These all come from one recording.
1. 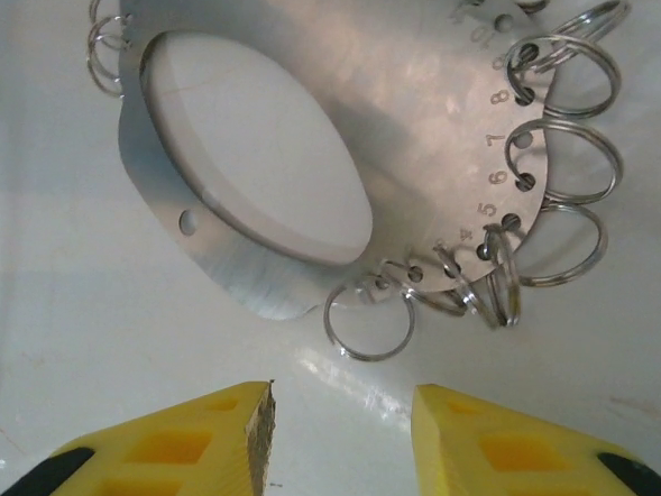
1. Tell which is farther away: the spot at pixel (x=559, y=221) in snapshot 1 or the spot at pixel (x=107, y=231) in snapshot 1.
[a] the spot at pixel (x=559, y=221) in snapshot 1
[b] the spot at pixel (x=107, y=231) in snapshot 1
b
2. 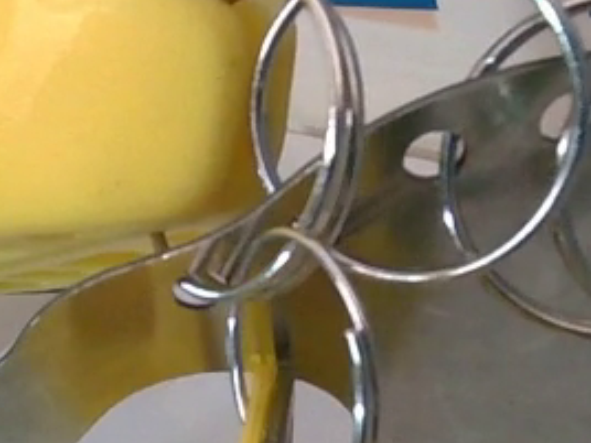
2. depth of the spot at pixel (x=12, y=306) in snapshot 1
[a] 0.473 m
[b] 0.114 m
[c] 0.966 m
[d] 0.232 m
d
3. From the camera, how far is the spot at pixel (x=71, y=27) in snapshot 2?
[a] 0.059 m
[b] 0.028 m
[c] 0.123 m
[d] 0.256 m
a
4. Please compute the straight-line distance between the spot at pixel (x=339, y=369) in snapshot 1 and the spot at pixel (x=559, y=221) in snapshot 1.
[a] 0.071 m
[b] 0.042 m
a
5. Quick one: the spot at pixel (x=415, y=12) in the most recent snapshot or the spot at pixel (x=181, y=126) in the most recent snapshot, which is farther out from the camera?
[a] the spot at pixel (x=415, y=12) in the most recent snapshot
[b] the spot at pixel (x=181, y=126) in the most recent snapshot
a
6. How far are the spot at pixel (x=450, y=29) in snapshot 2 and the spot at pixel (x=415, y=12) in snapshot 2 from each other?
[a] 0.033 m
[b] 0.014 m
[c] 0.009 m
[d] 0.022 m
a
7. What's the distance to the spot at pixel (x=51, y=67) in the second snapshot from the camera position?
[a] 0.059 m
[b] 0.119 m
a
